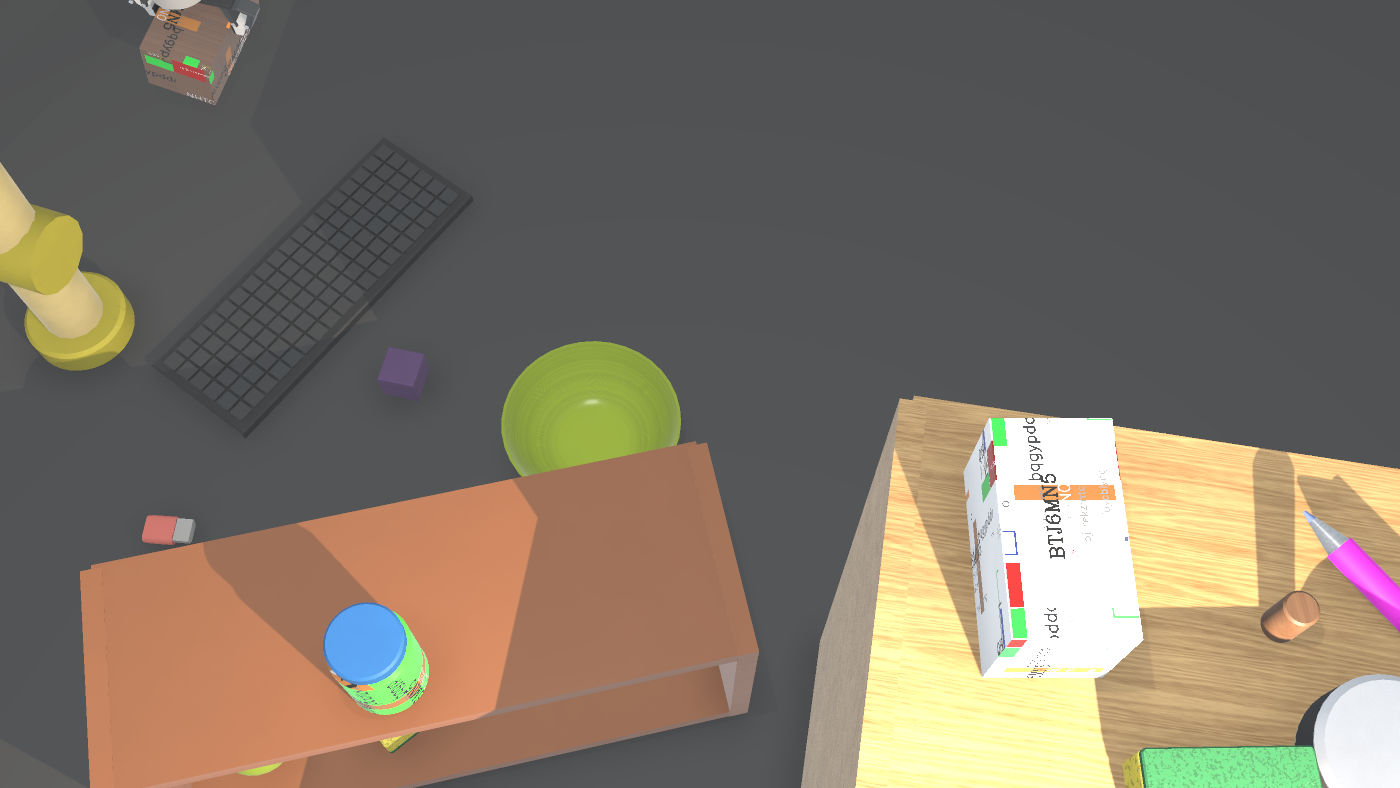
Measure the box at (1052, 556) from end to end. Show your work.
Real size ≈ 14.3 cm
Edges: (1040, 418), (1064, 677)
Size in the image = √((1064 − 1040)² + (677 − 418)²) = 260 px
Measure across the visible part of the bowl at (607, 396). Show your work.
Real size ≈ 17.3 cm
Edges: (501, 419), (670, 384)
Size in the image = √((670 − 501)² + (419 − 384)²) = 173 px
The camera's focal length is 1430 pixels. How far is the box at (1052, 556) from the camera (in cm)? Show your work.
Depth = focal length × real size / size in the image = 1430 × 14.3 / 260 = 78.7 cm
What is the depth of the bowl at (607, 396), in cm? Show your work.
Depth = focal length × real size / size in the image = 1430 × 17.3 / 173 = 143.0 cm
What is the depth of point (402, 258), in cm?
153.8
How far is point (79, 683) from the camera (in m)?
1.353
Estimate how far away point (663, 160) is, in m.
1.612
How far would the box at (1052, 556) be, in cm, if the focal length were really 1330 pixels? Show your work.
Depth = focal length × real size / size in the image = 1330 × 14.3 / 260 = 73.2 cm
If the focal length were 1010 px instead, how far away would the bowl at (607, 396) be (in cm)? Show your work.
Depth = focal length × real size / size in the image = 1010 × 17.3 / 173 = 101.0 cm
